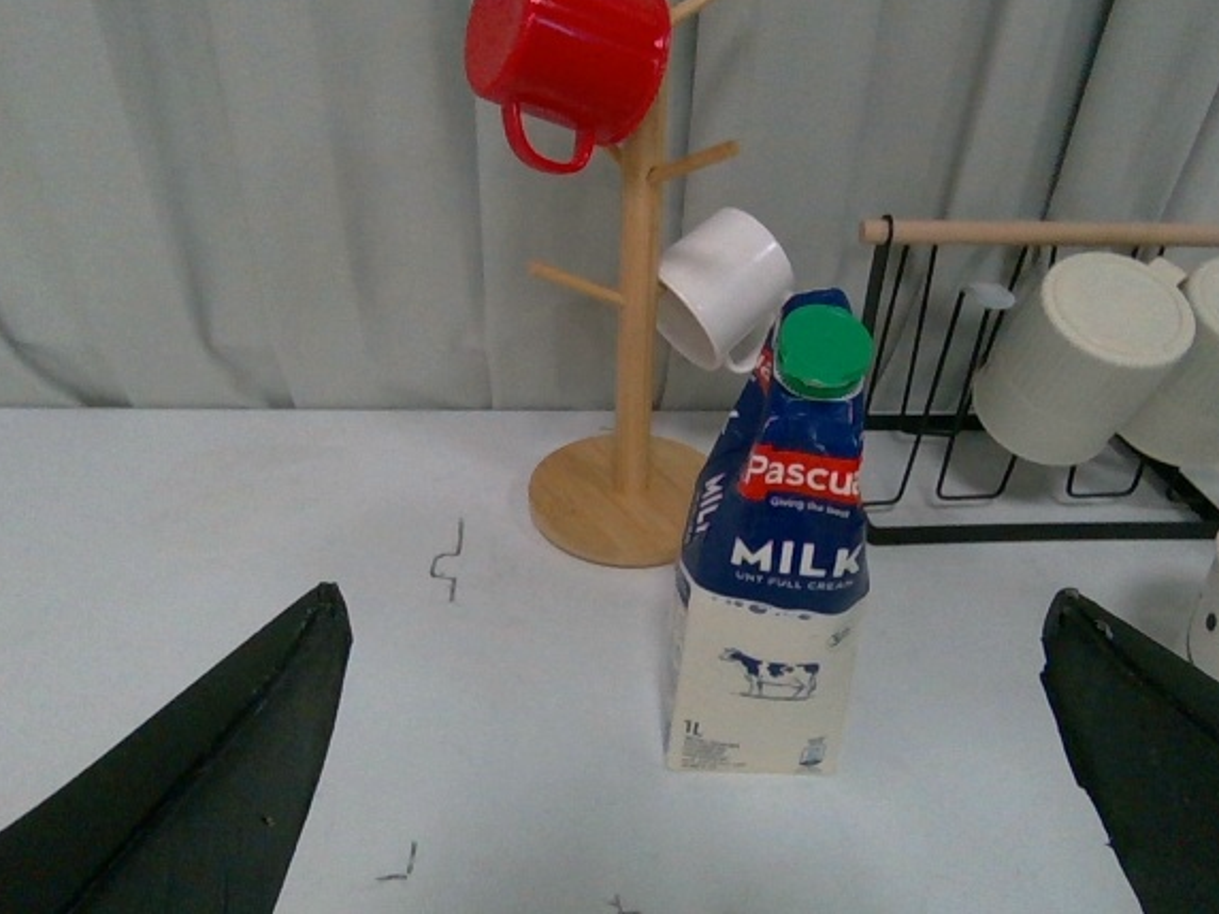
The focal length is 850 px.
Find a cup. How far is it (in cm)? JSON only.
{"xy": [567, 41], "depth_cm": 34.7}
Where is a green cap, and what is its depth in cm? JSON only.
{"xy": [823, 339], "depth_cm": 27.6}
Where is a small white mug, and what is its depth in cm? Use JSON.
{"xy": [1094, 339], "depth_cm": 41.3}
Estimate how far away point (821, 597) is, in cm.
30.4
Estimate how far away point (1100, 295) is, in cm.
42.8
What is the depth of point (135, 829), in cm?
6.3
